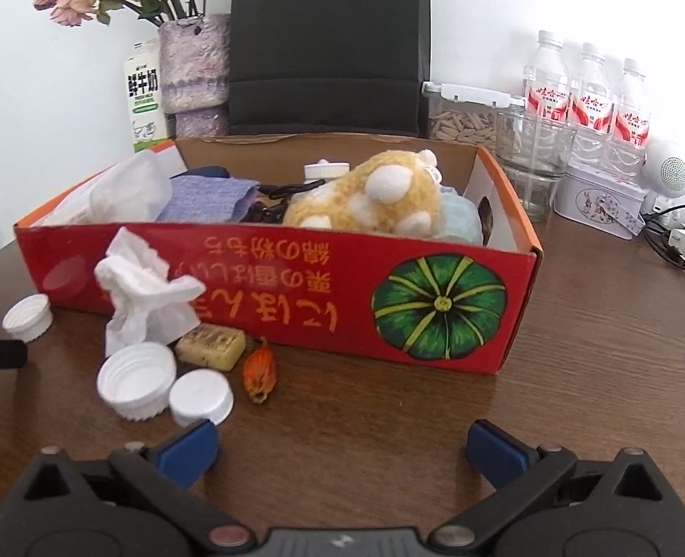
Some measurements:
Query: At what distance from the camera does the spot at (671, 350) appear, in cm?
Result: 19.6 centimeters.
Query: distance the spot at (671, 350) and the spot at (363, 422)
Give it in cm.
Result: 23.1 centimeters.
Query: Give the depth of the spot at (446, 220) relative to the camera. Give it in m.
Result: 0.225 meters.
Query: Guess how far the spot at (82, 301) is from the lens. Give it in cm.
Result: 22.1 centimeters.
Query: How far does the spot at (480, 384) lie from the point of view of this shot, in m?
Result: 0.177 meters.
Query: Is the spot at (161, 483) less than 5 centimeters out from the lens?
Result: No.
